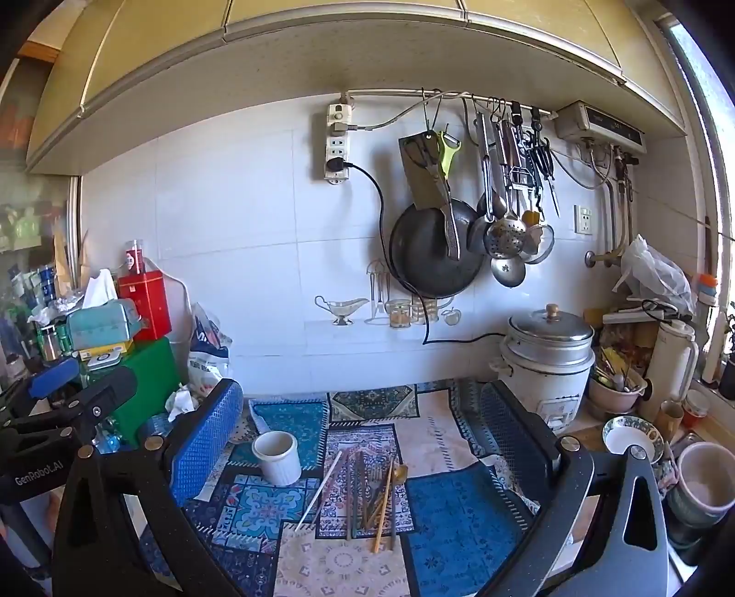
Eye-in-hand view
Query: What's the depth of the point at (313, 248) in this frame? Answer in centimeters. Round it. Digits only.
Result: 67
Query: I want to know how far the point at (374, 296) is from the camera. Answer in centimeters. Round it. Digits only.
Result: 70
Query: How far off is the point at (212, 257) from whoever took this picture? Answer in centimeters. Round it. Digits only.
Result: 67
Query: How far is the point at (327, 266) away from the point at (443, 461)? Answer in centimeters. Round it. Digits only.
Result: 53
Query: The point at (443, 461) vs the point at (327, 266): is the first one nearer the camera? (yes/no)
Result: yes
